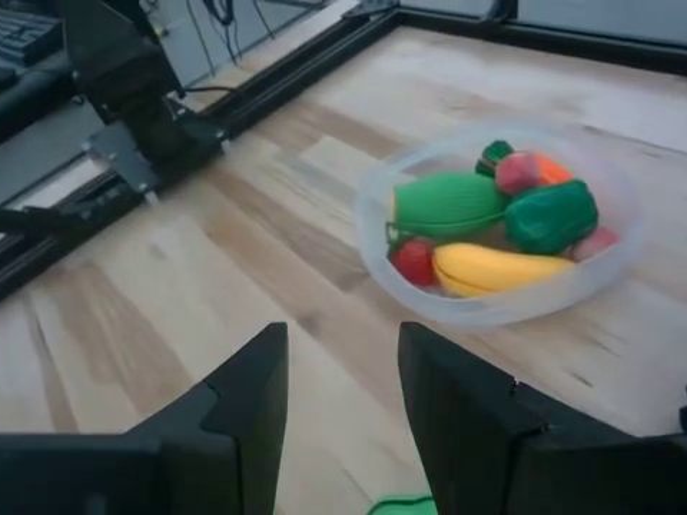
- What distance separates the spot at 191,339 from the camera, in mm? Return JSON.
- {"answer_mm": 371}
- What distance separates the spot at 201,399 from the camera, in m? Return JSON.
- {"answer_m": 0.066}
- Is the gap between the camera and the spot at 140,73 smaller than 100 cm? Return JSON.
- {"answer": true}
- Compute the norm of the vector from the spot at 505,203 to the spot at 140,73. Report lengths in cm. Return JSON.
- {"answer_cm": 36.9}
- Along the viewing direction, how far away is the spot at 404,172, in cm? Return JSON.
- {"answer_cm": 43.8}
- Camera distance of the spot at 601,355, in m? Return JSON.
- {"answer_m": 0.293}
